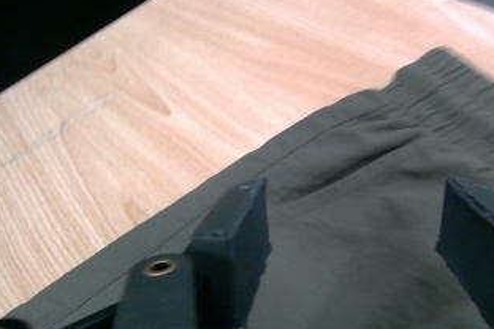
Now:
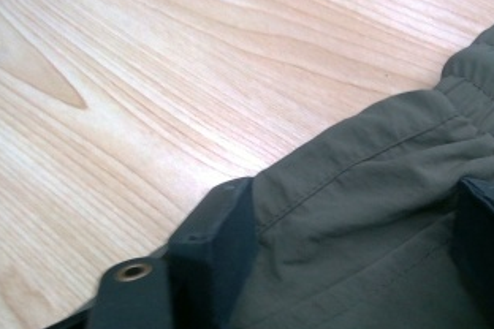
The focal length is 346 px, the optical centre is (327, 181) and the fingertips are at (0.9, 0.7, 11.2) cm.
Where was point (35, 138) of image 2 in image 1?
[142, 132]
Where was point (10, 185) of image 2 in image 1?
[129, 157]
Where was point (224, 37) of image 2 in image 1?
[252, 68]
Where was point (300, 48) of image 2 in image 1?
[300, 74]
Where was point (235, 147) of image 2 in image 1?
[255, 135]
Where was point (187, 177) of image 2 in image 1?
[226, 152]
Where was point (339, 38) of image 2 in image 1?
[327, 66]
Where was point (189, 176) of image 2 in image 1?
[227, 152]
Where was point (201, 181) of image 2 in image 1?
[234, 154]
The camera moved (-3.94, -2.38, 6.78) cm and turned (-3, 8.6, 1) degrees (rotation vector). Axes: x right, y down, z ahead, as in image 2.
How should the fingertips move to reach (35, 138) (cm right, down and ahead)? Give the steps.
Same point in image 1: (142, 132)
Lens distortion: small, but there's too little parallax to triangulate reliably
Estimated depth ≈ 12.7 cm
Right of the camera = (x - centre x) * depth / focal length = (35 - 327) * 12.7 / 346 = -10.7 cm
Down from the camera = (y - centre y) * depth / focal length = (138 - 181) * 12.7 / 346 = -1.6 cm
Offset = (right, down, depth) - fingertips = (-10.7, -1.6, 12.7) - (0.9, 0.7, 11.2) = (-11.6, -2.3, 1.5) cm
Is that point where the fingertips would close? no
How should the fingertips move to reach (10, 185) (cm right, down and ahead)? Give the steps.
Same point in image 1: (129, 157)
Lens distortion: small
Without the rotation = (129, 157) rotated by (3, -8.6, -1) degrees = (51, 139)
Disparity in y = 139 - 185 = -46 px
Pixels from centre = 139 - 181 = -42 px
Depth = (focal length * move down - pixels from centre * move ahead) / disparity = (346 * (-2.38) - (-42) * 6.78) / (-46) = (-823.48 - (-284.76)) / (-46) = -538.72 / (-46) = 11.7 cm
Right of the camera = (x - centre x) * depth / focal length = (10 - 327) * 11.7 / 346 = -10.7 cm
Down from the camera = (y - centre y) * depth / focal length = (185 - 181) * 11.7 / 346 = 0.1 cm
Offset = (right, down, depth) - fingertips = (-10.7, 0.1, 11.7) - (0.9, 0.7, 11.2) = (-11.6, -0.6, 0.5) cm
Is that point where the fingertips would close? no
